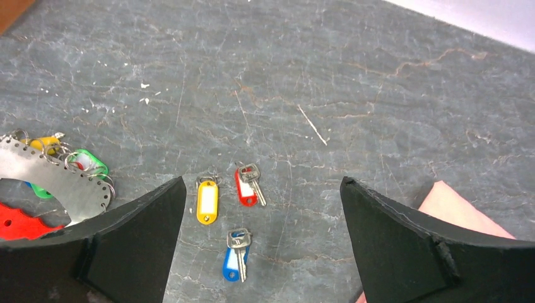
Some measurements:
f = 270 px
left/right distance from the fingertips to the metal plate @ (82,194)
Left by 19.5 cm
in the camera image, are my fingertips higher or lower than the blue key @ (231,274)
Higher
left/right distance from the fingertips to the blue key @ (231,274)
Left by 3.5 cm
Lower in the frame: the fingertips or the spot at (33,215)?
The spot at (33,215)
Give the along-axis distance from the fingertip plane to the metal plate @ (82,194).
~6.7 cm
